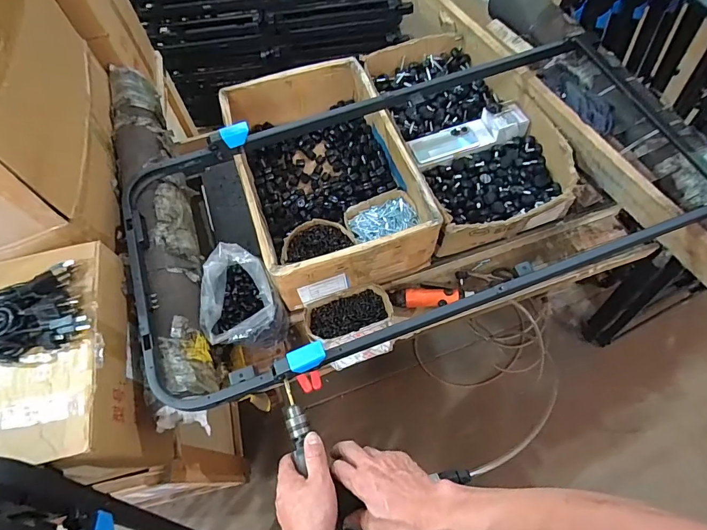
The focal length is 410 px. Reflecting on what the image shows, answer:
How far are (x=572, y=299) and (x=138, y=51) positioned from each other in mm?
1694

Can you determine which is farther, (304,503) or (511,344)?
(511,344)

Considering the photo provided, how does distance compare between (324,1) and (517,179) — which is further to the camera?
(324,1)

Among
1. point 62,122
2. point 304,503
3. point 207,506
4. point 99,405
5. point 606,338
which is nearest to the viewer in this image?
point 304,503

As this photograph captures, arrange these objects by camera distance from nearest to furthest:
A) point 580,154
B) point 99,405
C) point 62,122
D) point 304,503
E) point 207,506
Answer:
point 304,503, point 99,405, point 62,122, point 580,154, point 207,506

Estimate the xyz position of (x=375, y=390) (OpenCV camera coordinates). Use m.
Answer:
(0.081, 0.446, 1.477)

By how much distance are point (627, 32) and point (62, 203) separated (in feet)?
4.920

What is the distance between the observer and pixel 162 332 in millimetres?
697

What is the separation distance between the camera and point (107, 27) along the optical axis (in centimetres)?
100.2

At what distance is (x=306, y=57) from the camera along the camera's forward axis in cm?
168.0

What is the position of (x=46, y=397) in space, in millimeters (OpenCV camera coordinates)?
(-438, 189, 594)

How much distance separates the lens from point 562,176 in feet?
3.007

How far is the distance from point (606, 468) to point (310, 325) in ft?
4.063

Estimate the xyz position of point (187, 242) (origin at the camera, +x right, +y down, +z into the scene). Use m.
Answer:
(-0.320, -0.043, 0.804)

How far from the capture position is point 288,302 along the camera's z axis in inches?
34.66

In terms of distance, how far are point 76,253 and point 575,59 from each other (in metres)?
1.133

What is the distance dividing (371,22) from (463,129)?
0.842 meters

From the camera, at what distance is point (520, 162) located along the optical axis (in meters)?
0.993

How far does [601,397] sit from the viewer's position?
1468mm

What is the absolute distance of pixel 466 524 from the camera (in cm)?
45.3

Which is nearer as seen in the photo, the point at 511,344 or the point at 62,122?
the point at 62,122

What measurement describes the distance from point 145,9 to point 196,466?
158.6 centimetres

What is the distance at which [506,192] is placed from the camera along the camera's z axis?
0.958 metres
